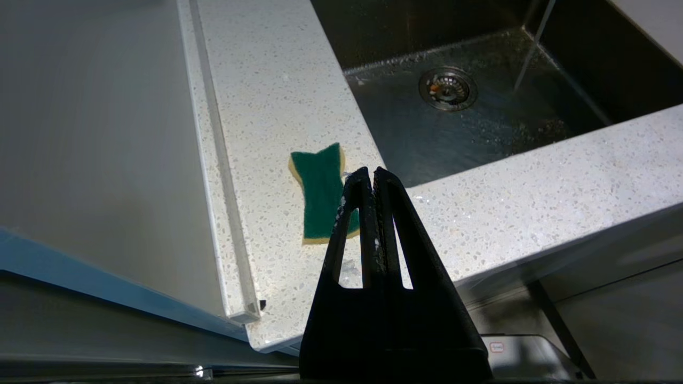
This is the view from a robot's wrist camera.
(1) What is the distance between the spot at x=449, y=254 and the spot at x=271, y=212, measured point to point in metres? Just the number.
Solution: 0.167
(2) I'd like the distance from the camera to the spot at x=174, y=86. (in metres) Just the number.
Solution: 0.354
(3) Does the spot at x=522, y=60 or the spot at x=284, y=124 sit farther from the camera?
Solution: spot at x=522, y=60
(4) Under 2 metres from the camera, the spot at x=497, y=343? Reply YES or NO.
Solution: YES.
(5) depth from camera for the spot at x=271, y=212
(in metres) Just the number.
Solution: 0.332
